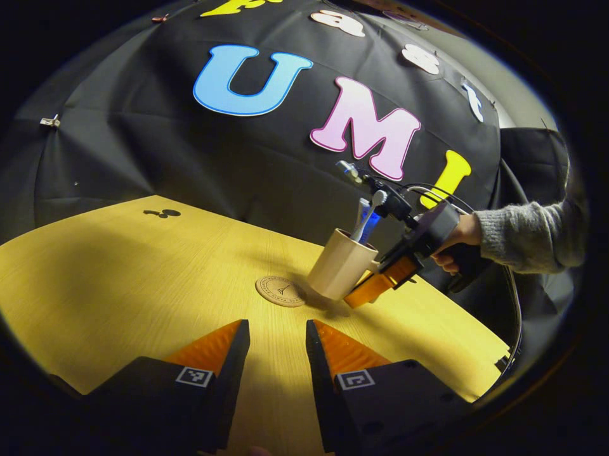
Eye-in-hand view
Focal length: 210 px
Input: how far is the tabletop near (130, 278) from the coaster near (281, 291) in real life
Reply in plain English.
Output: 241 millimeters or so.
Input: Guess how far point (405, 128) is from the lens. Reply in plain English.
Output: Point (405, 128) sits about 560 millimeters away.
Input: closer one? the tabletop near (130, 278) / the coaster near (281, 291)
Reply in plain English.
Output: The tabletop is nearer the lens.
Input: i need the depth for point (166, 287)
Reply in plain English.
Output: 215 millimeters, roughly.
Input: Between point (253, 354) and point (377, 307), which is nearer the lens? Reply in plain English.
Output: The nearer one is point (253, 354).
